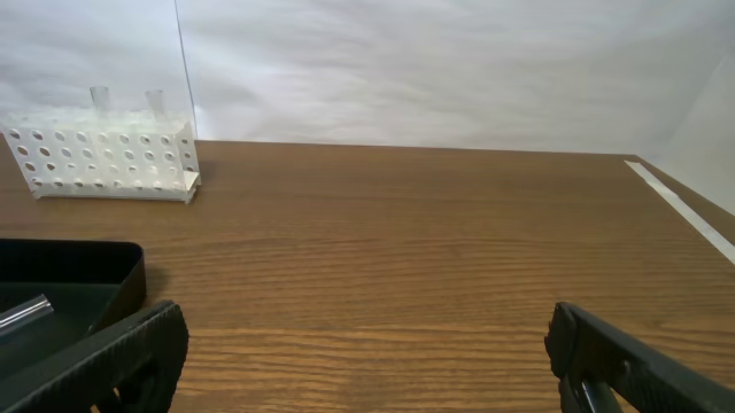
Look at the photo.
**how far do I still have to push forward to be even with the black tray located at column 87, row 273
Answer in inches. Roughly is fine. Tell me briefly.**
7 in or so.

**Do we move right or left to line up with the black tray? Tell me briefly.**
Left, no doubt.

